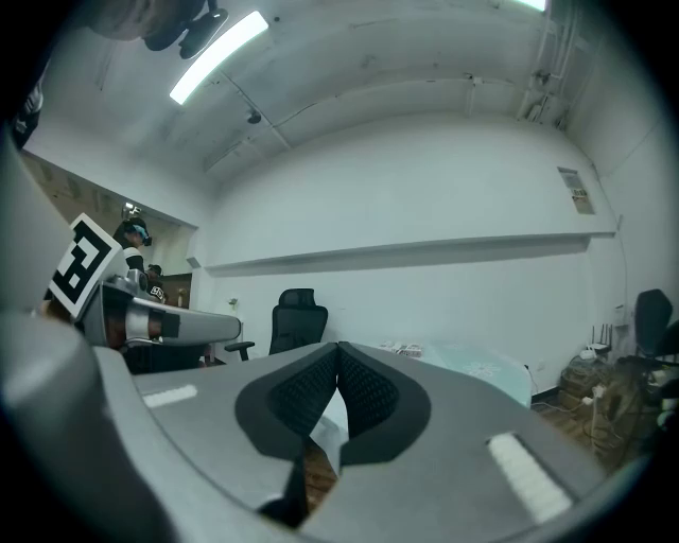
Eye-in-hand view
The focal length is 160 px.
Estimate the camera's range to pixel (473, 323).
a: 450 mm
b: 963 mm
b
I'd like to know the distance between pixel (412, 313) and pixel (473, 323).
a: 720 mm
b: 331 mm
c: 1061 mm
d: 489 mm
d
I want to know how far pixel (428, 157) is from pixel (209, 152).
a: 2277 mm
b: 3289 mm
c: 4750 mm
b
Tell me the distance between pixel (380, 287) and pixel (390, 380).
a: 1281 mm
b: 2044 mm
a
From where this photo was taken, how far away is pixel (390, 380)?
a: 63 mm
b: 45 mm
a
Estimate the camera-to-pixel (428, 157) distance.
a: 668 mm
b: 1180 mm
b
